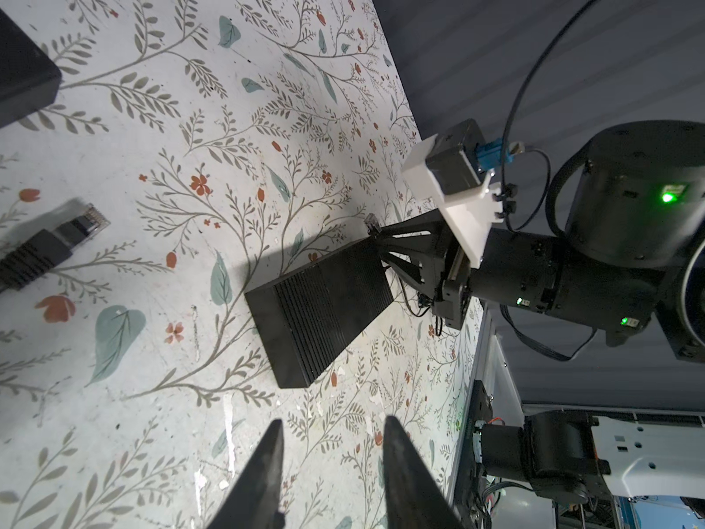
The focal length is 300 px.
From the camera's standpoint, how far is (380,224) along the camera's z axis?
1.204 feet

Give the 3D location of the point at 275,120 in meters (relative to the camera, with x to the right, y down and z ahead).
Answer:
(-0.068, -0.117, 0.254)

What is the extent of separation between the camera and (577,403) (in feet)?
2.297

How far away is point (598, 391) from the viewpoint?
0.668m

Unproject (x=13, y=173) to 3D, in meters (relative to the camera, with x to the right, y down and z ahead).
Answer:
(-0.143, -0.036, 0.115)

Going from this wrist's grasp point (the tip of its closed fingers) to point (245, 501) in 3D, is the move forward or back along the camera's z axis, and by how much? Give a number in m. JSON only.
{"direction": "back", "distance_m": 0.032}

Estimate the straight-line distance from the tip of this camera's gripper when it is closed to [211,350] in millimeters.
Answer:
107

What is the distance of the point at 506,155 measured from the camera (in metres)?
0.183

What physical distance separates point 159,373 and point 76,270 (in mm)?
59

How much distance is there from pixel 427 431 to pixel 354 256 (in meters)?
0.230

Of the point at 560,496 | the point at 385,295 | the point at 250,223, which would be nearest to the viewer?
the point at 250,223

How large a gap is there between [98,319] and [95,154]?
0.254 feet

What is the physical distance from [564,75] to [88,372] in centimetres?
65.1

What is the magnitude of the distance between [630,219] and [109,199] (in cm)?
27.7

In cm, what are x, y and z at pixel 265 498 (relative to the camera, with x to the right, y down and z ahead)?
(-2.0, 5.0, 6.6)

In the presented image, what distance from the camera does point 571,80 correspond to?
480 mm

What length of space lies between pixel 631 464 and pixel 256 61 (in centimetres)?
52.8

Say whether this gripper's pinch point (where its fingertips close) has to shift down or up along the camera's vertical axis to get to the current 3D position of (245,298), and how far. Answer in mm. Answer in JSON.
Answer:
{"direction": "up", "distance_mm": 30}

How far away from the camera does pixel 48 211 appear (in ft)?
0.401

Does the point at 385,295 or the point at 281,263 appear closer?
the point at 281,263

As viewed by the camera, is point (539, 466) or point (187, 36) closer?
point (187, 36)

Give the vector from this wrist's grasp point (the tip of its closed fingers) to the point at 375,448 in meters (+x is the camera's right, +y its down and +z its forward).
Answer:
(0.027, 0.106, 0.179)

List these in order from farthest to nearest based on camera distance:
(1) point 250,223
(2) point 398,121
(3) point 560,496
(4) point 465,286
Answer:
(2) point 398,121
(3) point 560,496
(4) point 465,286
(1) point 250,223

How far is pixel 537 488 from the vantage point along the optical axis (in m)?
0.383

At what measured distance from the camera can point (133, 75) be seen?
0.163m

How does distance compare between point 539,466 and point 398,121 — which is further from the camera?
point 398,121

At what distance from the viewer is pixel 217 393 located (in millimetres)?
167
